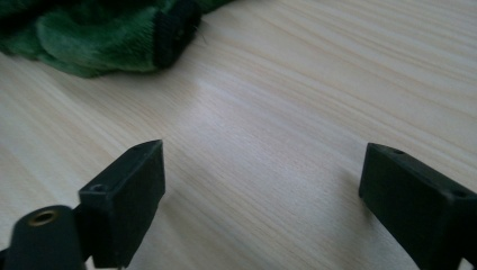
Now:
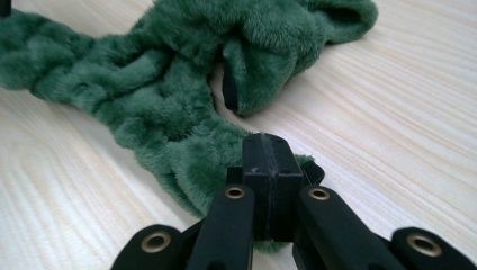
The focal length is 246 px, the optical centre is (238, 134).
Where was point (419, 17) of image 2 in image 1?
out of view
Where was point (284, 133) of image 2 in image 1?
[232, 78]
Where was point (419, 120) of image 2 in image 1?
[397, 46]
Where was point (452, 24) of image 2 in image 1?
out of view
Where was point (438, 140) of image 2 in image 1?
[421, 65]
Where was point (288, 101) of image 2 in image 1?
[237, 41]
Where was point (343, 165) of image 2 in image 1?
[308, 108]
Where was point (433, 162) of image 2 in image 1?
[418, 92]
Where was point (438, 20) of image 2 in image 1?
out of view
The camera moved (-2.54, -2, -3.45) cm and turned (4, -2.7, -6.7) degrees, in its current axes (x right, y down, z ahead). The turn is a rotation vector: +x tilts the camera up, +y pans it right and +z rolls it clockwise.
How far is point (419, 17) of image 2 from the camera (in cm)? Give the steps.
Same point in image 1: out of view, so can't triangulate
Depth by eye ≈ 23.3 cm
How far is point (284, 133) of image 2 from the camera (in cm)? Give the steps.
Same point in image 1: (232, 78)
Lens distortion: small
Without the rotation = (232, 78) rotated by (-4, 2.7, 6.7) degrees = (249, 96)
Shift in y = 96 - 133 = -37 px
Pixels from centre = 96 - 134 = -38 px
Depth = (focal length · move down - pixels from centre · move ahead) / shift = (246 · (-2) - (-38) · (-3.45)) / (-37) = (-492 - 131.1) / (-37) = -623.1 / (-37) = 16.8 cm
